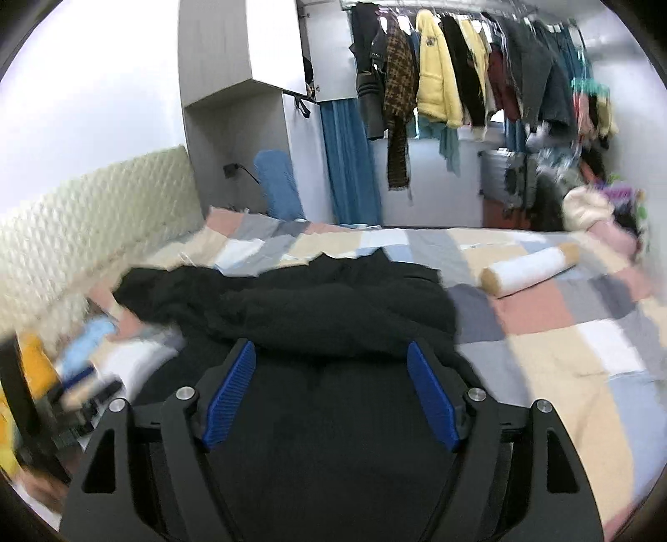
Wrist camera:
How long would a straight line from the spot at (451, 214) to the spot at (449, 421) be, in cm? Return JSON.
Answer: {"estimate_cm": 246.7}
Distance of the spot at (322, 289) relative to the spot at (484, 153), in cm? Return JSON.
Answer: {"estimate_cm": 210.8}
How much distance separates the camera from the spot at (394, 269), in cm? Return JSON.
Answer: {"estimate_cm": 58.4}
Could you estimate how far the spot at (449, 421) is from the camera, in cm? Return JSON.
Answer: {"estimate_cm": 6.2}
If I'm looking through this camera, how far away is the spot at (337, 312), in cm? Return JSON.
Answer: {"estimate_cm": 38.7}
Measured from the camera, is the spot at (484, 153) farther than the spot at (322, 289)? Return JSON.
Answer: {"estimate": true}
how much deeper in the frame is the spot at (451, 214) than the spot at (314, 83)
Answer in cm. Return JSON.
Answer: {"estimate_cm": 47.2}
